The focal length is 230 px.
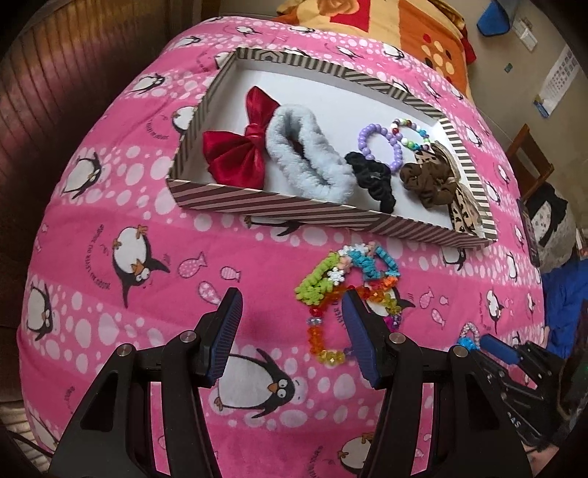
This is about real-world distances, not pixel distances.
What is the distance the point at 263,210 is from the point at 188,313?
8.5 cm

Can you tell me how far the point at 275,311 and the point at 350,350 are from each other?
0.060m

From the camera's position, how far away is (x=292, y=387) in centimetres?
12.8

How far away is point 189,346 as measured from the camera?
0.232 feet

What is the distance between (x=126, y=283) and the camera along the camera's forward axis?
126mm

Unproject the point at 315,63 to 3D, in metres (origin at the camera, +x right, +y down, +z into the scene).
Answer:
(0.032, -0.230, 0.227)

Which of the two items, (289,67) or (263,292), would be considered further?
(289,67)

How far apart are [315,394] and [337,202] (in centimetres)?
13.1

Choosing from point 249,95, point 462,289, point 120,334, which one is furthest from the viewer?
point 462,289

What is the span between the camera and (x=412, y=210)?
0.205 m

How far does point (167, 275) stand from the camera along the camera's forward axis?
0.447ft

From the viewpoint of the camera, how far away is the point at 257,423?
11.4 cm

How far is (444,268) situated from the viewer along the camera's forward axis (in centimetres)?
19.1

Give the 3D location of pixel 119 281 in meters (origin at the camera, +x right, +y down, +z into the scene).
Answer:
(-0.121, 0.029, 0.124)

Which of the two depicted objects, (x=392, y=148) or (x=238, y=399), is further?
(x=392, y=148)

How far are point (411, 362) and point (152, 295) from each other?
0.150 meters

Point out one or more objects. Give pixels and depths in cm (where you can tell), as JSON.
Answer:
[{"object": "striped box", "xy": [294, 210], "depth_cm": 14.9}, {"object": "rainbow bracelets", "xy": [345, 283]}]

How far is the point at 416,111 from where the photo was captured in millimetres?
274
